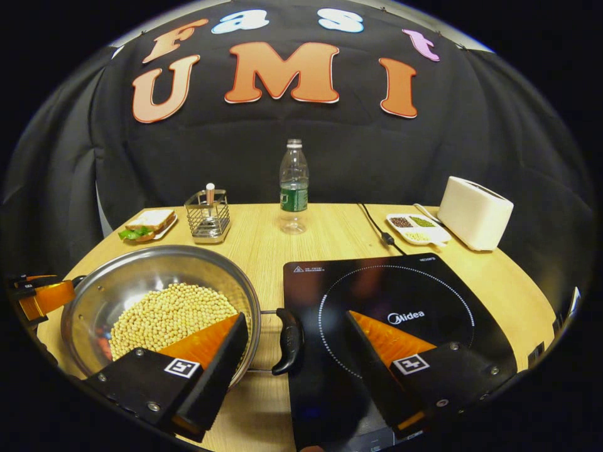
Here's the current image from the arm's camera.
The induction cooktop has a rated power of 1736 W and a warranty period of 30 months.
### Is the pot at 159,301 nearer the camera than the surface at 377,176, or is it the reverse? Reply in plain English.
The pot at 159,301.

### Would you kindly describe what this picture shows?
A two-jawed gripper is positioned over a wooden table holding kitchen items and a bottle, with colourful letters on a black curtain behind it.

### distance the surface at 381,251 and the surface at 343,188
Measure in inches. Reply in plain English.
~14.6in

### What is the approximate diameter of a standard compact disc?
A standard compact disc is about 12 centimetres in diameter.

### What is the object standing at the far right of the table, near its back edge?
A white toaster.

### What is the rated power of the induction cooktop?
1736 W.

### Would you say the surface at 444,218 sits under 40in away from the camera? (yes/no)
yes

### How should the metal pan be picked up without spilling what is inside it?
Grip it firmly by its black handle and keep it level while lifting it slowly.

